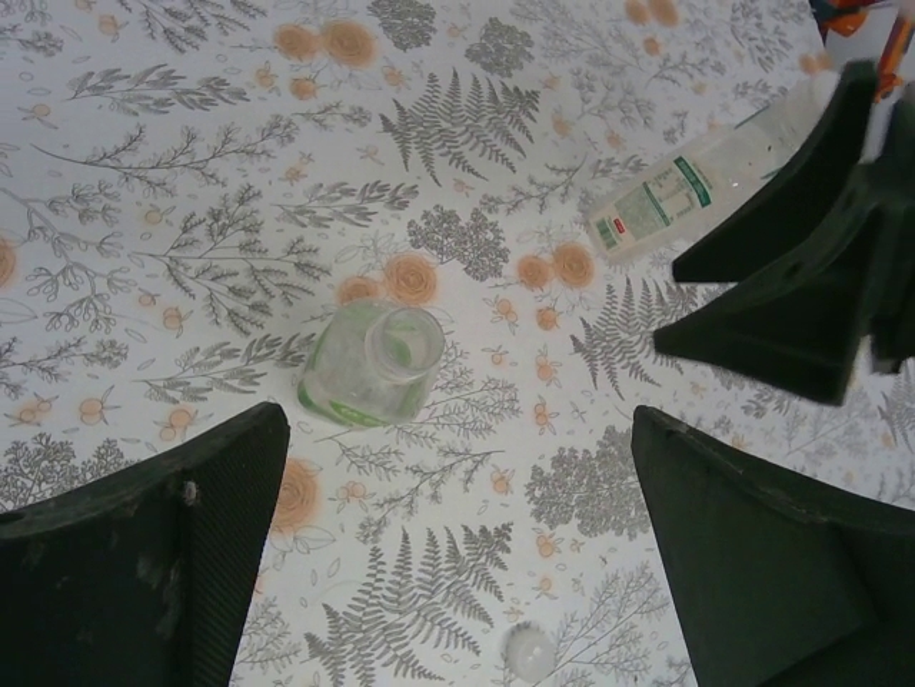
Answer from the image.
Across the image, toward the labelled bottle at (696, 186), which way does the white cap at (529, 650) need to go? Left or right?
Right
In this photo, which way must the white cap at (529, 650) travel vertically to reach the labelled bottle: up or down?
Up
